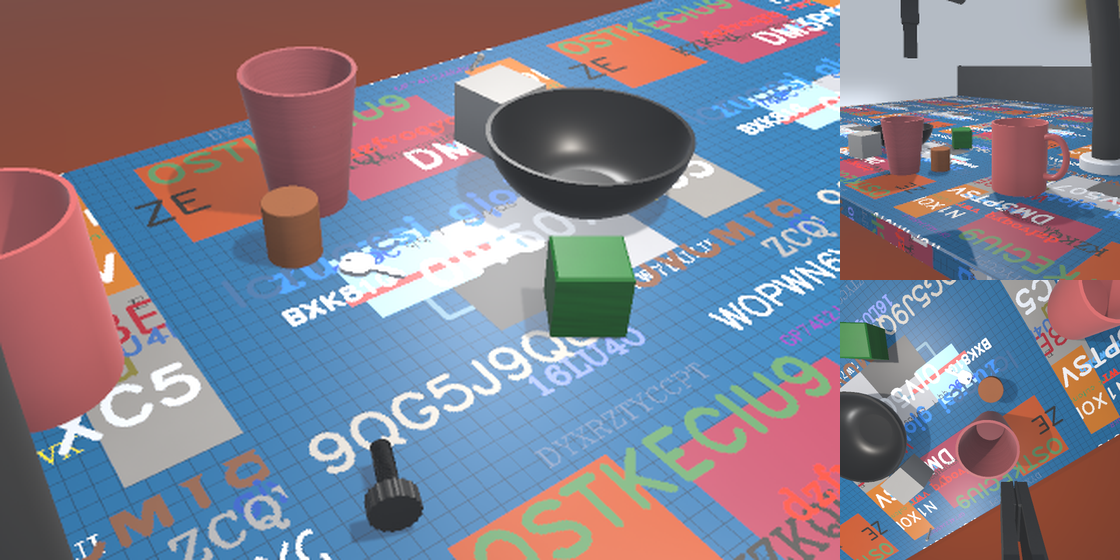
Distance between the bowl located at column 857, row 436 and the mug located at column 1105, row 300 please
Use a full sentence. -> The distance from the bowl located at column 857, row 436 to the mug located at column 1105, row 300 is 16.4 in.
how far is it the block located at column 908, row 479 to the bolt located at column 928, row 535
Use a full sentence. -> In the real scene, the block located at column 908, row 479 and the bolt located at column 928, row 535 are separated by 6.0 in, point to point.
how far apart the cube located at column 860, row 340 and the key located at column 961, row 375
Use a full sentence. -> Measured point to point, the cube located at column 860, row 340 and the key located at column 961, row 375 are 5.0 in apart.
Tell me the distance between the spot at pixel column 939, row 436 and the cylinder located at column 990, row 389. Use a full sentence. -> The spot at pixel column 939, row 436 and the cylinder located at column 990, row 389 sit about 4.9 in from each other.
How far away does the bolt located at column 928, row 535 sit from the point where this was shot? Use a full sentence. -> In this image, the depth of the bolt located at column 928, row 535 is roughly 14.1 in.
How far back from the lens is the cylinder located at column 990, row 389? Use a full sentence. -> Relative to the camera, the cylinder located at column 990, row 389 sits at a depth of 9.5 in.
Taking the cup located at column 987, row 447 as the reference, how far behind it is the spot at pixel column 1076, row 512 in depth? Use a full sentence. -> The additional distance from the camera to the spot at pixel column 1076, row 512, beyond the cup located at column 987, row 447, is 34.1 in.
